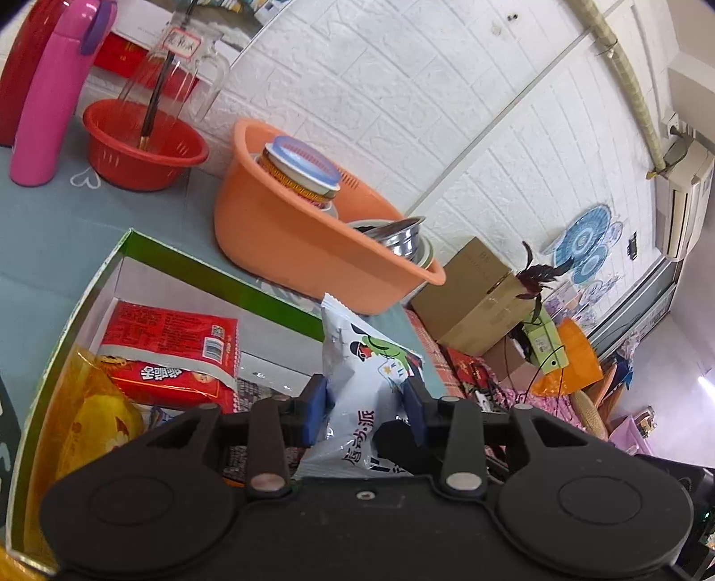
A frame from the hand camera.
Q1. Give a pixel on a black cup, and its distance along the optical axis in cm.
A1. I'd need a view that shows the black cup, and this one doesn't.

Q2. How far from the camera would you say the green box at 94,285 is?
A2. 13.4 centimeters, roughly.

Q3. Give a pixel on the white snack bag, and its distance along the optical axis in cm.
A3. 358,393, 13.9 centimeters

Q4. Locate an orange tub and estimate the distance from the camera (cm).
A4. 295,250, 32.5 centimeters

